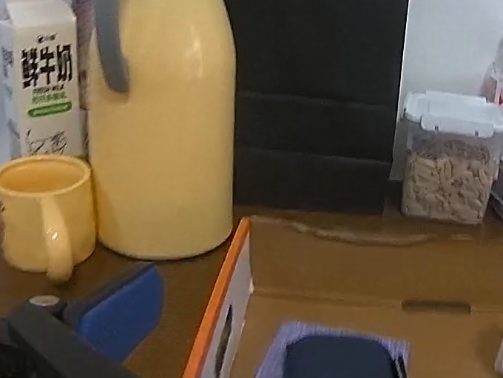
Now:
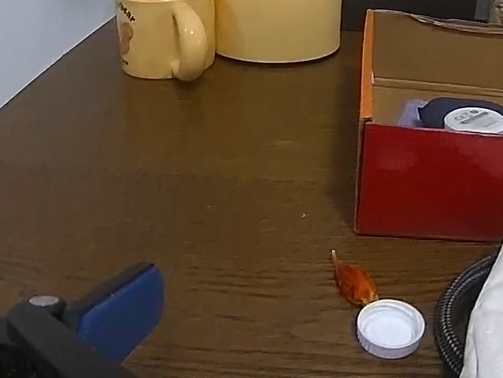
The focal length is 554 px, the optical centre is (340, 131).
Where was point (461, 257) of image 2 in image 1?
out of view
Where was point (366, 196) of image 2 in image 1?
out of view
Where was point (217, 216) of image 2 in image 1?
out of view
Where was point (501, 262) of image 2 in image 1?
out of view
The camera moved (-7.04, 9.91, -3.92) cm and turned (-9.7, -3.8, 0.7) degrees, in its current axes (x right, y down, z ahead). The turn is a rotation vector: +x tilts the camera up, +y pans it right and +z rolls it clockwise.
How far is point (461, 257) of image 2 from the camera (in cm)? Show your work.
Same point in image 1: out of view, so can't triangulate
Depth by eye ≈ 29.1 cm
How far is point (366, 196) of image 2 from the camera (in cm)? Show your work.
Same point in image 1: out of view, so can't triangulate
Depth by eye ≈ 29.1 cm
